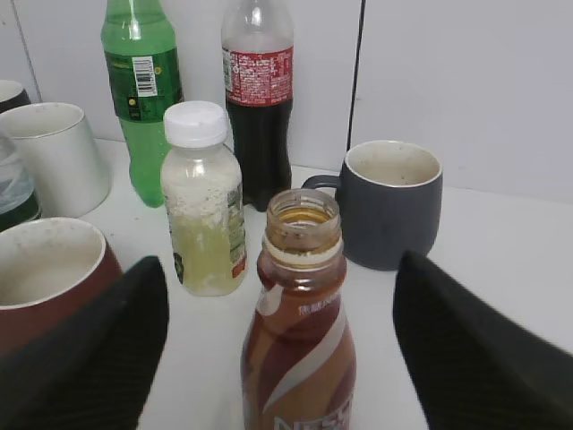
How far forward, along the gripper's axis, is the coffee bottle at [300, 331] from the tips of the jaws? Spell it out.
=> thirty-seven millimetres
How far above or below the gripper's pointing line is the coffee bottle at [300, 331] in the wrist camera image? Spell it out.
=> down: forty-seven millimetres
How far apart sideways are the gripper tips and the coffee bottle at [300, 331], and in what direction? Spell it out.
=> right: seven millimetres
